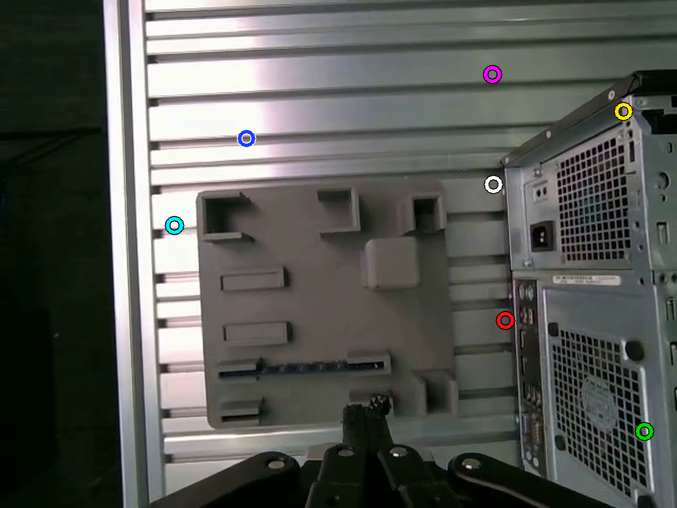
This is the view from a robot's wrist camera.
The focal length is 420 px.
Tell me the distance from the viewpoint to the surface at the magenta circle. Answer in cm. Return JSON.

{"answer_cm": 38.3}

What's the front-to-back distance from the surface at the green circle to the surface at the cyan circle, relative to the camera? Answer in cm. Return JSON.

{"answer_cm": 15.7}

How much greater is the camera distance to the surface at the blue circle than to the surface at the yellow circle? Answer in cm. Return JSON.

{"answer_cm": 15.8}

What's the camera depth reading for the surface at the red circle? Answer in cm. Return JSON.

{"answer_cm": 37.6}

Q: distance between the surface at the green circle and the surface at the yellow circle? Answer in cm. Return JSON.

{"answer_cm": 16.9}

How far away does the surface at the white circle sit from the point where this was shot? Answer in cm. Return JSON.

{"answer_cm": 38.0}

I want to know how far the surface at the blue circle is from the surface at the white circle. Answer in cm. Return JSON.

{"answer_cm": 22.8}

